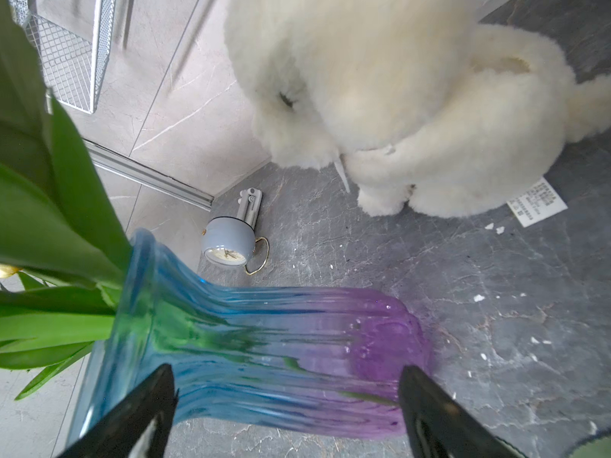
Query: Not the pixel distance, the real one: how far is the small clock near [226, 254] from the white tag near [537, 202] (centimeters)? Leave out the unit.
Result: 37.5
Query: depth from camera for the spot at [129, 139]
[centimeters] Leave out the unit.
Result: 55.7
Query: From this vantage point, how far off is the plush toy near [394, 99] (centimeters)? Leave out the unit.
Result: 10.1
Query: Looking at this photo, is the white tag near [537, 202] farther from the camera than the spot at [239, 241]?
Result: nope
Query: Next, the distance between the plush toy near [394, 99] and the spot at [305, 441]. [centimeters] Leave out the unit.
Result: 31.7
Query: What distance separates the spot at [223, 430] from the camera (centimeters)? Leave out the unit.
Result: 38.5
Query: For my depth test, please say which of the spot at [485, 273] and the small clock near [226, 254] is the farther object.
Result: small clock near [226, 254]
